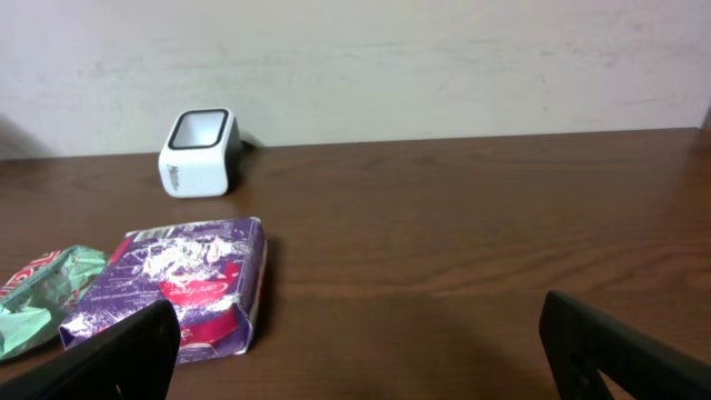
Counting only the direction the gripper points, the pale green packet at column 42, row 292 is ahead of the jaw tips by 0.157 m.
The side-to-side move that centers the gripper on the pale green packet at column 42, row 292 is 0.251 m left.
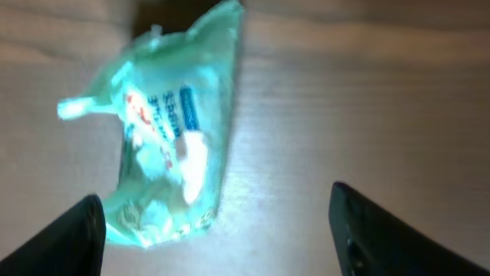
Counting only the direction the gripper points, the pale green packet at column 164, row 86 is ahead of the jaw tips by 0.044 m.
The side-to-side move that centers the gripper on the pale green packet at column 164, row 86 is 0.017 m left.
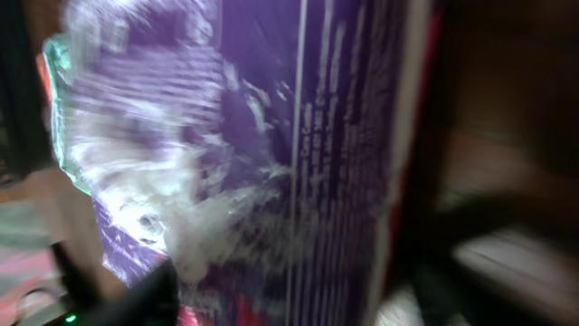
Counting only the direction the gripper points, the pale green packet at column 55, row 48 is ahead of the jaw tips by 0.083 m.
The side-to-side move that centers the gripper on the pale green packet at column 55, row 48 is 0.116 m left.
